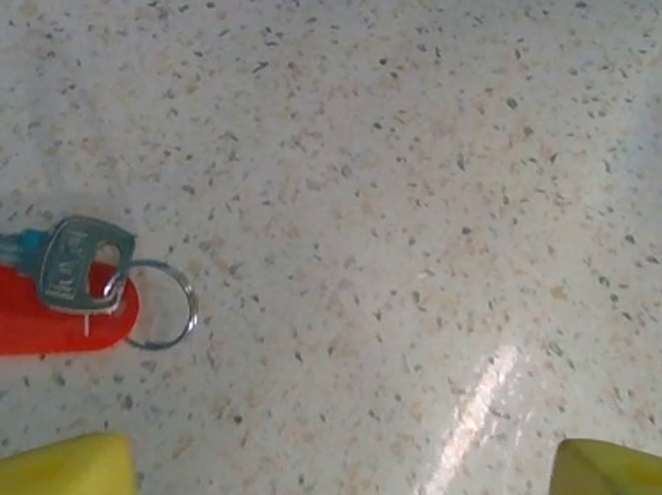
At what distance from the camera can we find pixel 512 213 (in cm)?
20.9

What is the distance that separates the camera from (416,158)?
0.666 ft

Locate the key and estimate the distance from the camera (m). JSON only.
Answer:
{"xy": [80, 262], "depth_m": 0.168}

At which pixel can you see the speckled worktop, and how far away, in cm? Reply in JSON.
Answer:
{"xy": [473, 64], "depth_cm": 21.5}

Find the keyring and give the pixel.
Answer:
[13, 315]

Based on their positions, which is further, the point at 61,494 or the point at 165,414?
the point at 165,414

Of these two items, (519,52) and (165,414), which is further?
(519,52)

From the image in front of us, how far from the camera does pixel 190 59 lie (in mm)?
188

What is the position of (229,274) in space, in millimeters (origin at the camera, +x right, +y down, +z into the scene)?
(-26, 7, 180)

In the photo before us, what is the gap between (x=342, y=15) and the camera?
205 mm

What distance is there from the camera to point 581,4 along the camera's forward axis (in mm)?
233

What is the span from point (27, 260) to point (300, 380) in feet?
0.241

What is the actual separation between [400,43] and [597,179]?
7.7cm

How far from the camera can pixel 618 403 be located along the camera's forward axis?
0.206 meters

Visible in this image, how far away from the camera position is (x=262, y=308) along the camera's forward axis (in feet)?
0.593

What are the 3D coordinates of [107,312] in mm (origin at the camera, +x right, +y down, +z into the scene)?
(-54, 16, 167)

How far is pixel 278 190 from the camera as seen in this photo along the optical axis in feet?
0.618

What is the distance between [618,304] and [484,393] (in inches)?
2.16

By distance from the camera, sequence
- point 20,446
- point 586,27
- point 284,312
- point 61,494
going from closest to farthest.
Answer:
1. point 61,494
2. point 20,446
3. point 284,312
4. point 586,27

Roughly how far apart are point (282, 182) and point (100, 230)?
50mm
